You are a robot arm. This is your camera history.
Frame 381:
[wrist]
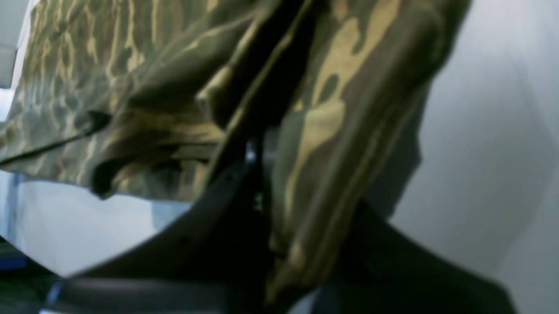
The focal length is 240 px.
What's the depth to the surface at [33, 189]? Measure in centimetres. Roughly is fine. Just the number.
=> 38
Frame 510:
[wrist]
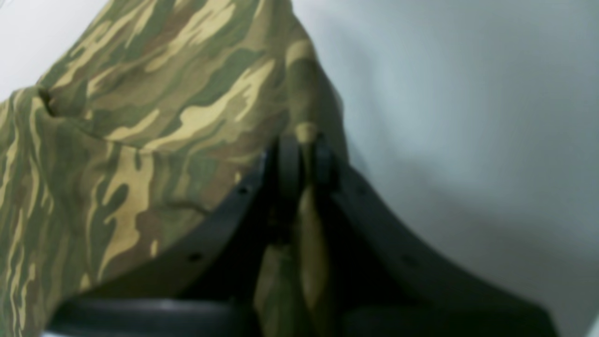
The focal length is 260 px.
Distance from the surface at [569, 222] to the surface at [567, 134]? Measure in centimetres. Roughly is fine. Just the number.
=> 3
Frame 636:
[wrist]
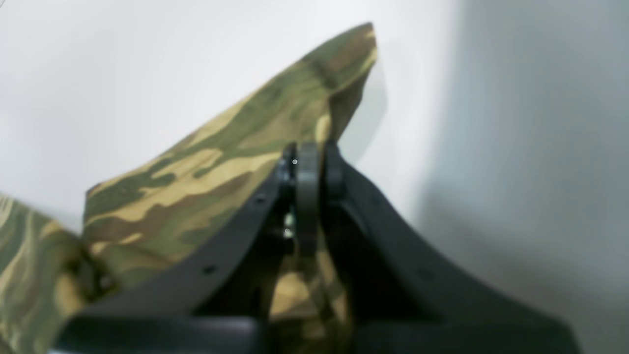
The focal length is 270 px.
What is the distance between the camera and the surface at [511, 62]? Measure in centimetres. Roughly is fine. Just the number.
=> 11
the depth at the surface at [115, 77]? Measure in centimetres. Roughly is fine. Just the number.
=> 19
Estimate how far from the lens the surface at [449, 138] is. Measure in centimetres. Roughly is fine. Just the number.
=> 11
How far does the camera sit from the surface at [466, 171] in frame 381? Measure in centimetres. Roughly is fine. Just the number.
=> 10
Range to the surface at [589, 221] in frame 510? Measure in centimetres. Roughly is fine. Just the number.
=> 8
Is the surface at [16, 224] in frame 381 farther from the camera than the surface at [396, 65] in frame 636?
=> yes
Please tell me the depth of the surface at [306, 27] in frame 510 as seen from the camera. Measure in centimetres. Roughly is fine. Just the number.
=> 13
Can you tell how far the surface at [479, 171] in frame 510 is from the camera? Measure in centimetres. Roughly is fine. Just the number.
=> 9
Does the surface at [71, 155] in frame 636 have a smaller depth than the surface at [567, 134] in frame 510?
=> no
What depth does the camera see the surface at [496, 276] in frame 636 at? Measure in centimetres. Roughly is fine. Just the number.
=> 10
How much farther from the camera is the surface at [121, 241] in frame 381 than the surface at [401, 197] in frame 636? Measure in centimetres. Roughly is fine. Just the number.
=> 12
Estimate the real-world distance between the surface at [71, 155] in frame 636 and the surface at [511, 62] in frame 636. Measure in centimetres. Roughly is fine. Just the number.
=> 26
